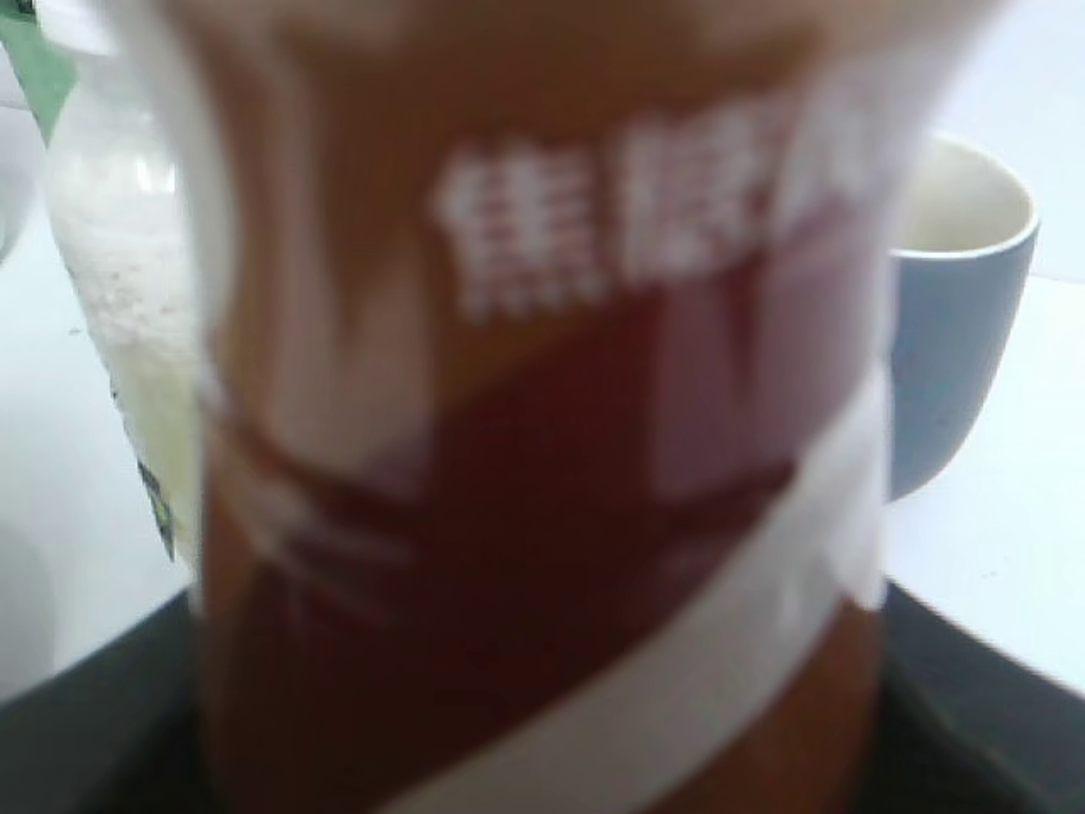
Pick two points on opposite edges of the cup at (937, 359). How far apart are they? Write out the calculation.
Real size ≈ 8.9 cm
Endpoints: (907, 492), (986, 153)
Size in pixels = √((986 - 907)² + (492 - 153)²) = 348 px
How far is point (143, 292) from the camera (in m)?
0.137
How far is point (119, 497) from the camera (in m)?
0.216
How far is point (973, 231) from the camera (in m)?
0.213
